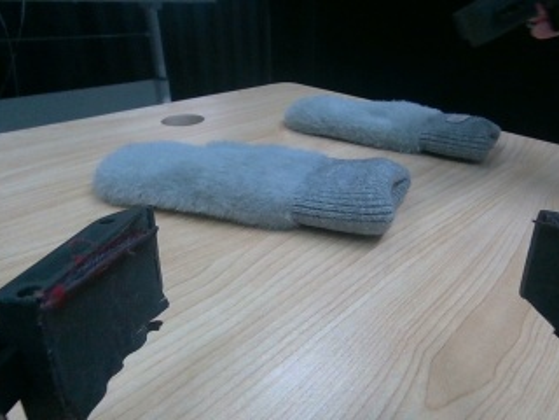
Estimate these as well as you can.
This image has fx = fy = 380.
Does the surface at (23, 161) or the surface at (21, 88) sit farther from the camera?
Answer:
the surface at (21, 88)
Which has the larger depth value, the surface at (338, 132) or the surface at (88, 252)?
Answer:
the surface at (338, 132)
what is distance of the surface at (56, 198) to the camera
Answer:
0.288 m
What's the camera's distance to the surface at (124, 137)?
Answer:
0.410 m
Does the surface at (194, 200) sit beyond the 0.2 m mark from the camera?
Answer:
yep
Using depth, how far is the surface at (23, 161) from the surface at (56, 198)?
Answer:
0.096 m
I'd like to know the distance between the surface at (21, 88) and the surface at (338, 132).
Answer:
0.783 m
